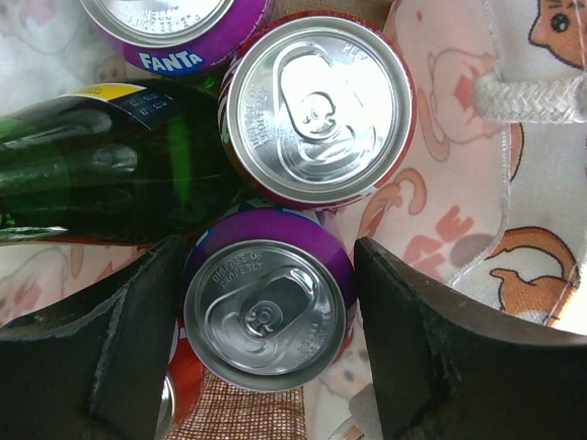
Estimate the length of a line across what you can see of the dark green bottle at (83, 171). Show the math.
Physical size ≈ 4.5 cm
Opposite edges: (73, 94), (93, 242)
Size in the image = √((93 - 73)² + (242 - 94)²) = 149 px
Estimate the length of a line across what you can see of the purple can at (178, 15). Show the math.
Physical size ≈ 5.6 cm
Opposite edges: (89, 15), (271, 15)
Size in the image = 271 - 89 = 182 px
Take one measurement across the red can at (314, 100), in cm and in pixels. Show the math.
Physical size ≈ 5.8 cm
Opposite edges: (308, 11), (323, 207)
Size in the image = √((323 - 308)² + (207 - 11)²) = 197 px
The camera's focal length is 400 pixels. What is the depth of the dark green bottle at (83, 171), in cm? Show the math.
Distance from the camera = focal length · physical size / size in the image = 400 · 4.5 / 149 = 12.1 cm
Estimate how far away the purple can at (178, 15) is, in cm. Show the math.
Distance from the camera = focal length · physical size / size in the image = 400 · 5.6 / 182 = 12.3 cm
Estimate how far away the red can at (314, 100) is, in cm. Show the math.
Distance from the camera = focal length · physical size / size in the image = 400 · 5.8 / 197 = 11.8 cm
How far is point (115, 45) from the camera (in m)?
0.125
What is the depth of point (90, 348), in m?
0.071
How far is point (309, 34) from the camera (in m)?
0.114
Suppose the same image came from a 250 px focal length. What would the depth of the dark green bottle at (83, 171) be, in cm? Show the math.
Distance from the camera = focal length · physical size / size in the image = 250 · 4.5 / 149 = 7.6 cm
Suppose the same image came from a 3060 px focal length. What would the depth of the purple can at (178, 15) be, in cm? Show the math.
Distance from the camera = focal length · physical size / size in the image = 3060 · 5.6 / 182 = 94.2 cm
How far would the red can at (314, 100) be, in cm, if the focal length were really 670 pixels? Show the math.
Distance from the camera = focal length · physical size / size in the image = 670 · 5.8 / 197 = 19.7 cm
